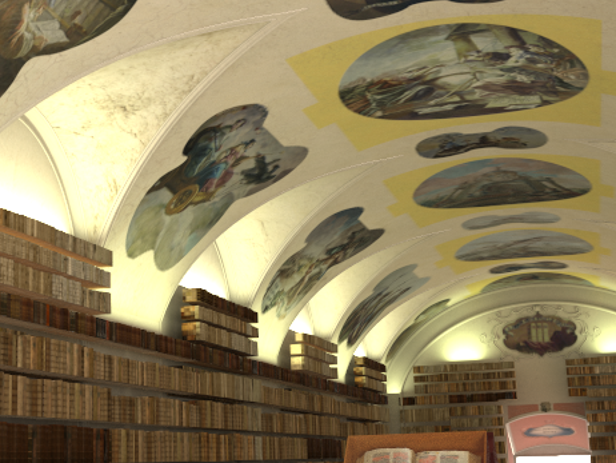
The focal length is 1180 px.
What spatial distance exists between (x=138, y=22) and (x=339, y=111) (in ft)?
19.7

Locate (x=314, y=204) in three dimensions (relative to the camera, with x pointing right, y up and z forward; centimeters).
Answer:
(11, 53, 2357)

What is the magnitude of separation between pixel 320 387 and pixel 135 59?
16.0m

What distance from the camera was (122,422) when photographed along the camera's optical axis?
1703 cm

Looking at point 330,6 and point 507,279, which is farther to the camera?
point 507,279

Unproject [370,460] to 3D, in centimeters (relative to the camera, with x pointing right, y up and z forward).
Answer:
(54, -202, 1053)

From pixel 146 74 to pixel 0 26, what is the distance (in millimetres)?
3717

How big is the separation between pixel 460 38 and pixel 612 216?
12574 millimetres

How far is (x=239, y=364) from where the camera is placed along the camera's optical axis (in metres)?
23.0

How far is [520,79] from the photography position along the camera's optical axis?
1848 centimetres

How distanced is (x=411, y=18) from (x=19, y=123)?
5487 millimetres

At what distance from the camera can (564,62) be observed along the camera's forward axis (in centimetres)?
1738

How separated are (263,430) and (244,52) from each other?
1083 cm

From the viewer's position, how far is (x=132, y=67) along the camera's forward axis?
1541cm

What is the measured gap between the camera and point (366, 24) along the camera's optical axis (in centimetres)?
1583

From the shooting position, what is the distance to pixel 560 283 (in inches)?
1606

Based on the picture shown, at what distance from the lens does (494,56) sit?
687 inches

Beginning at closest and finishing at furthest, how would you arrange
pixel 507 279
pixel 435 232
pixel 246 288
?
pixel 246 288, pixel 435 232, pixel 507 279

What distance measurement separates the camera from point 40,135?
54.2 feet

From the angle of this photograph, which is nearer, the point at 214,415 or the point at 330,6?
the point at 330,6

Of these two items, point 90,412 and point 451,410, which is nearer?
point 90,412

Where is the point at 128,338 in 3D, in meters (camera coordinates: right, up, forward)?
(-2.65, -1.57, 17.43)

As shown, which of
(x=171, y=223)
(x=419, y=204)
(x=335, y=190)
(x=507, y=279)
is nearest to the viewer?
(x=171, y=223)
